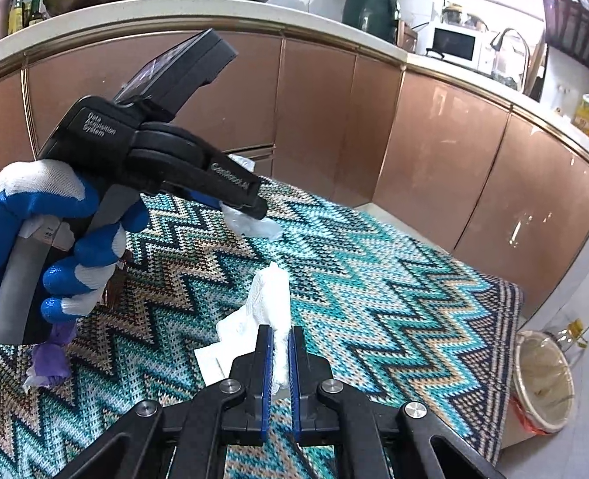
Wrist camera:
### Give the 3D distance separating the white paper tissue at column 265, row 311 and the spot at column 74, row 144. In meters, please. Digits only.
0.116

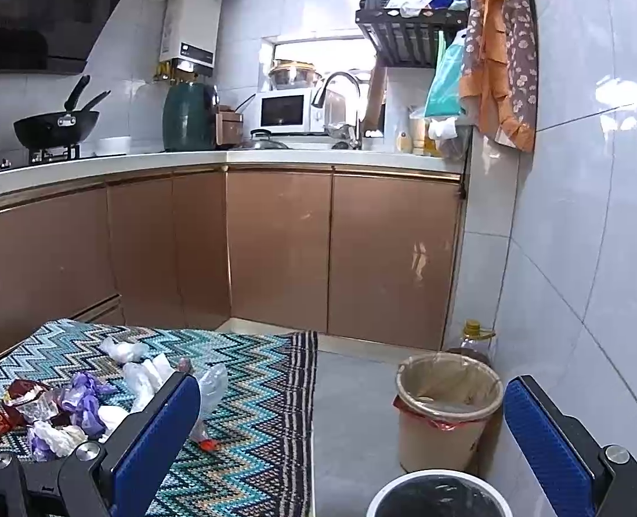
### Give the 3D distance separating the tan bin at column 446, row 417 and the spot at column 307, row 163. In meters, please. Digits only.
0.945

